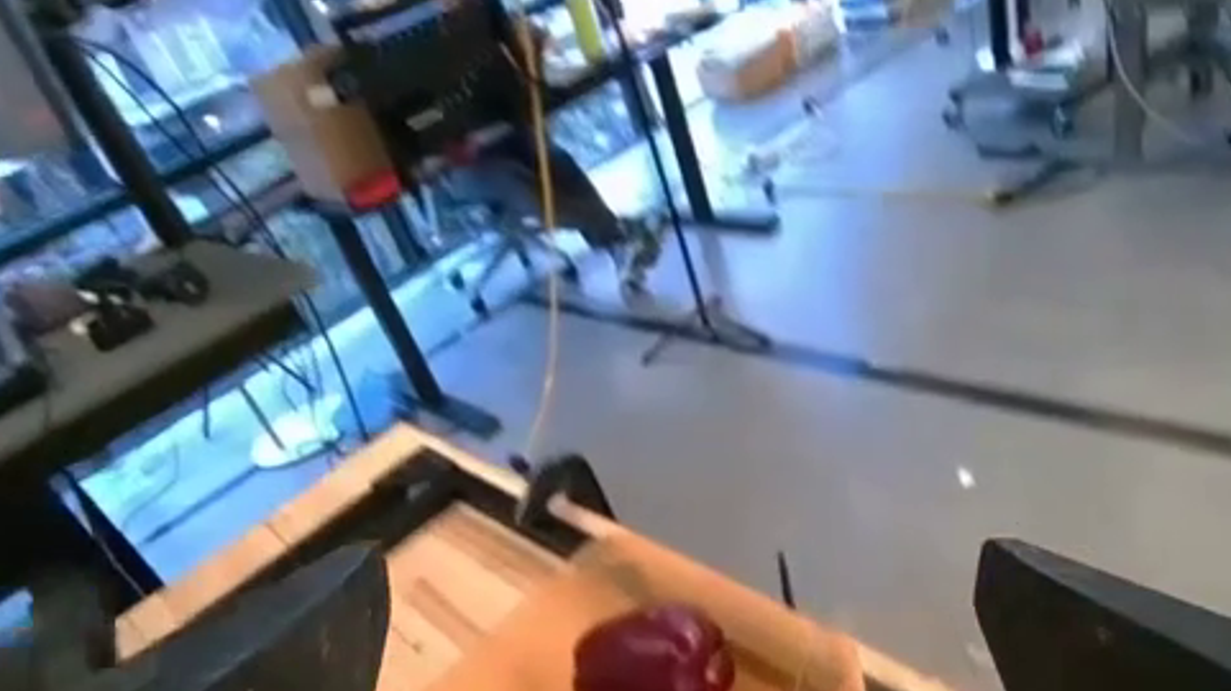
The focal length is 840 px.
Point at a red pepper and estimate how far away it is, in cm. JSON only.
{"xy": [653, 666], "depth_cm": 42.0}
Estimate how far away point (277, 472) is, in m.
2.78
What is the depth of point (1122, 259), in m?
2.33
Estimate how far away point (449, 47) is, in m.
2.29
